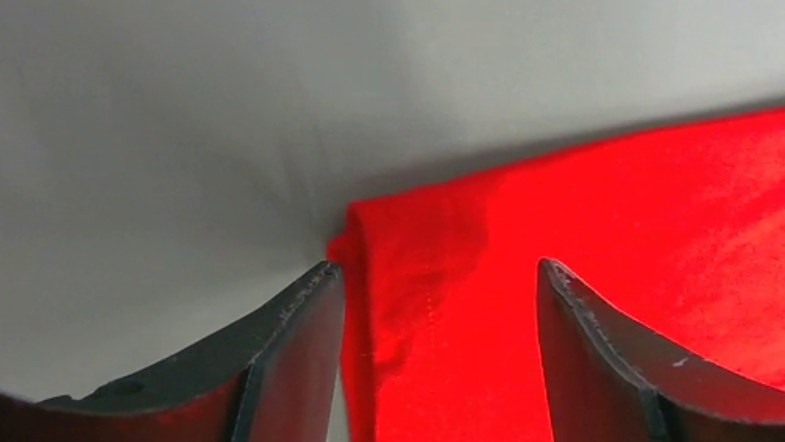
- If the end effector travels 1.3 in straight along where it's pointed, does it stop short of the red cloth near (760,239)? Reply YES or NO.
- YES
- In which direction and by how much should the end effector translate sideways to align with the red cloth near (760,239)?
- Right 5 in
